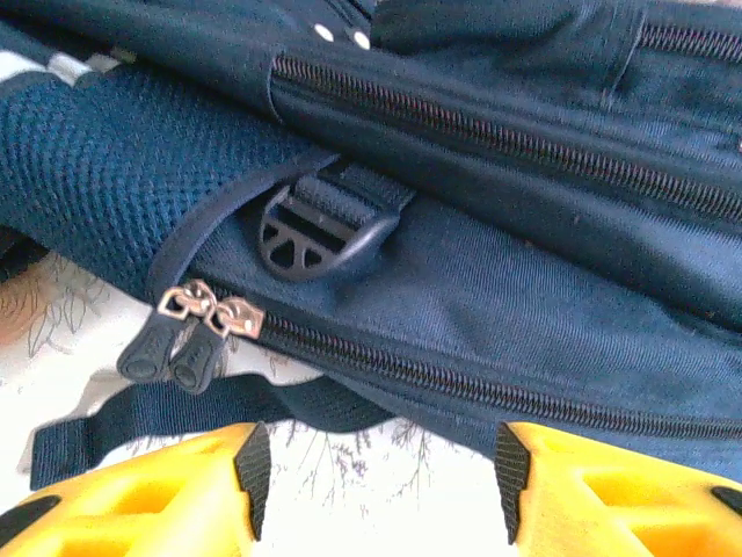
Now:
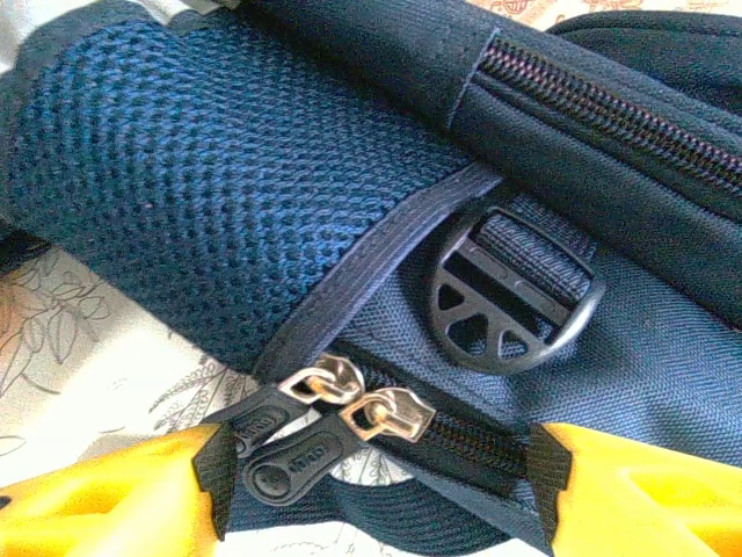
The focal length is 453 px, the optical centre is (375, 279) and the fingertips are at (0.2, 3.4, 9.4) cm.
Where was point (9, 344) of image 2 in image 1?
[37, 320]
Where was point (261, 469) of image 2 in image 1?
[176, 368]
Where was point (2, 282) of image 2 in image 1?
[30, 279]
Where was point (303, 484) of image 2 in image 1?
[201, 374]
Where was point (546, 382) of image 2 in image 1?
[357, 288]
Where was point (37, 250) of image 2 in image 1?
[41, 254]
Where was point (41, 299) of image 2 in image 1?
[58, 289]
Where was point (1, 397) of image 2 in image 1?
[32, 357]
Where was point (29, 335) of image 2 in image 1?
[51, 314]
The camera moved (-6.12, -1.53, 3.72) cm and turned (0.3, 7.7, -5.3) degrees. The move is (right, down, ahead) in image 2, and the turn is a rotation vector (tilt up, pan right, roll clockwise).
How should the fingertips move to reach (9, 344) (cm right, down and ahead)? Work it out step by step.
Match in image 1: (37, 320)
Lens distortion: small
Without the rotation = (37, 320) rotated by (-0.3, -7.7, 5.3) degrees = (-72, 289)
Parallax in x = -72 − 9 = -81 px
Pixels from centre = -72 − 375 = -447 px
Depth = (focal length × move right − pixels from centre × move ahead) ÷ parallax = (453 × (-6.12) − (-447) × 3.72) ÷ (-81) = (-2772.36 − (-1662.84)) ÷ (-81) = -1109.52 ÷ (-81) = 13.7 cm
Right of the camera = (x − centre x) × depth ÷ focal length = (9 − 375) × 13.7 ÷ 453 = -11.1 cm
Down from the camera = (y − centre y) × depth ÷ focal length = (344 − 279) × 13.7 ÷ 453 = 2.0 cm
Offset = (right, down, depth) − fingertips = (-11.1, 2.0, 13.7) − (0.2, 3.4, 9.4) = (-11.3, -1.4, 4.3) cm
Between the fingers? no
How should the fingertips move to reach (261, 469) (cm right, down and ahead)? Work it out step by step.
Match in image 1: (176, 368)
Lens distortion: small
Without the rotation = (176, 368) rotated by (-0.3, -7.7, 5.3) degrees = (90, 354)
Parallax in x = 90 − 261 = -171 px
Pixels from centre = 90 − 375 = -285 px
Depth = (focal length × move right − pixels from centre × move ahead) ÷ parallax = (453 × (-6.12) − (-285) × 3.72) ÷ (-171) = (-2772.36 − (-1060.2)) ÷ (-171) = -1712.16 ÷ (-171) = 10.0 cm
Right of the camera = (x − centre x) × depth ÷ focal length = (261 − 375) × 10.0 ÷ 453 = -2.5 cm
Down from the camera = (y − centre y) × depth ÷ focal length = (469 − 279) × 10.0 ÷ 453 = 4.2 cm
Offset = (right, down, depth) − fingertips = (-2.5, 4.2, 10.0) − (0.2, 3.4, 9.4) = (-2.7, 0.8, 0.6) cm
Between the fingers? maybe
